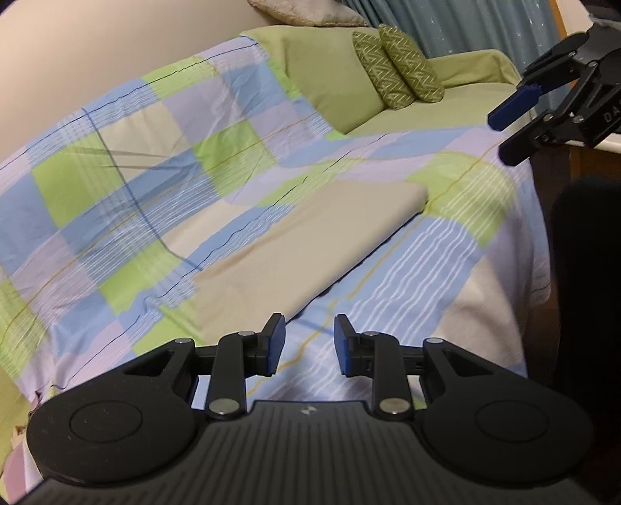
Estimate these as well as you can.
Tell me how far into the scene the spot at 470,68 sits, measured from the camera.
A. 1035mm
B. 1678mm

A

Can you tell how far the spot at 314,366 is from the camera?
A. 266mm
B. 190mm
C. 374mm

B

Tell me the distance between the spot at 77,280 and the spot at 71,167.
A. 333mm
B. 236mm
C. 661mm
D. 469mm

B

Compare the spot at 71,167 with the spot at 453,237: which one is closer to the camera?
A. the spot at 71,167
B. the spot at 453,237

B

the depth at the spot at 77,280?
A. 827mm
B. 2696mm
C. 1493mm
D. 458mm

D

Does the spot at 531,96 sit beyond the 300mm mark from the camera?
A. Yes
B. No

B

